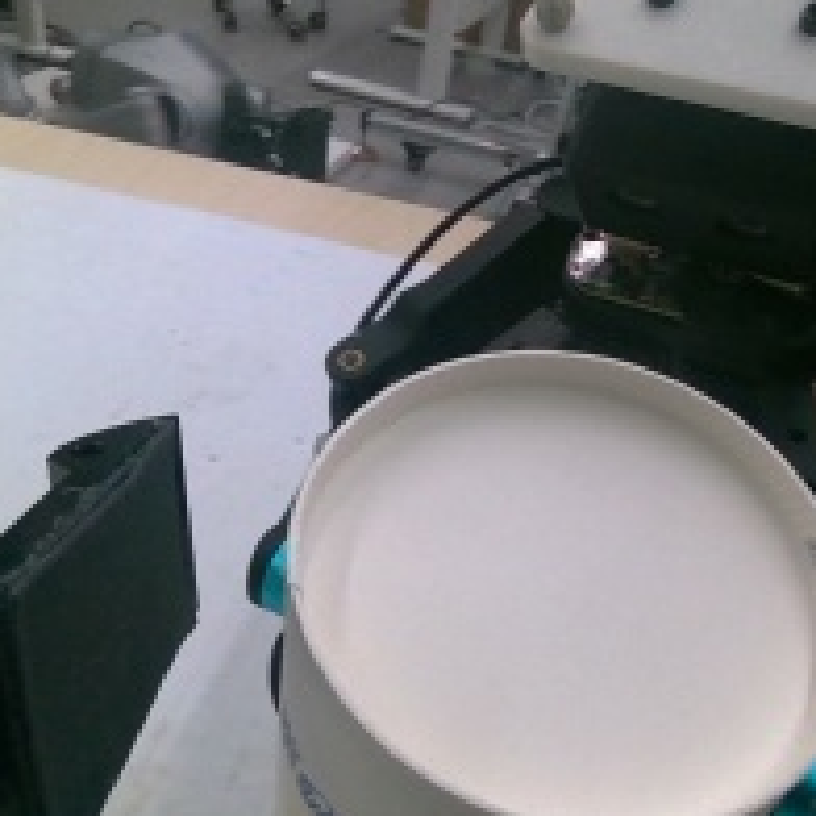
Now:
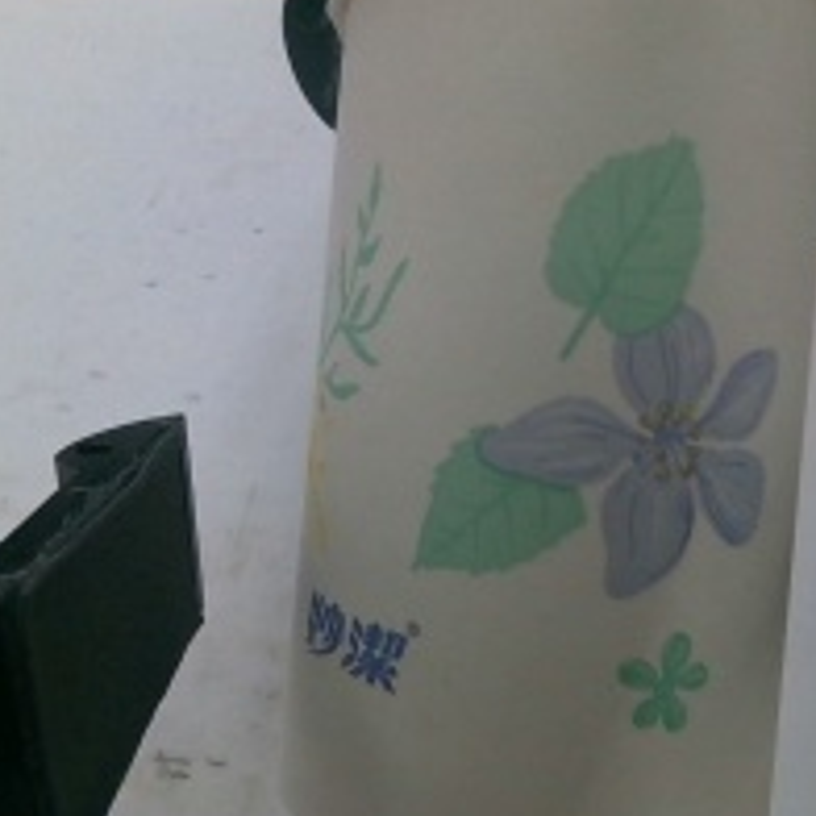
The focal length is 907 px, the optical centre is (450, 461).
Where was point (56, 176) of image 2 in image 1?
[27, 375]
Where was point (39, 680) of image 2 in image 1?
on the gripper
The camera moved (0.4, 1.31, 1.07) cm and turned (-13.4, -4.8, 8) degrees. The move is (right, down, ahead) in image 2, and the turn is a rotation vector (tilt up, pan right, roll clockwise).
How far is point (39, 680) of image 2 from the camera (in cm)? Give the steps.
Same point in image 1: it moves with the camera, so can't triangulate
Estimated depth: about 7.2 cm
